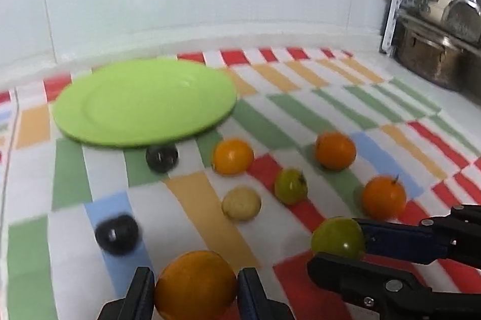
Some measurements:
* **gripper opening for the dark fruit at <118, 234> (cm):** 3.0
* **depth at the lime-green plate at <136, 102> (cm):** 36.2
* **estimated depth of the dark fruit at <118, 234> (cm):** 19.8
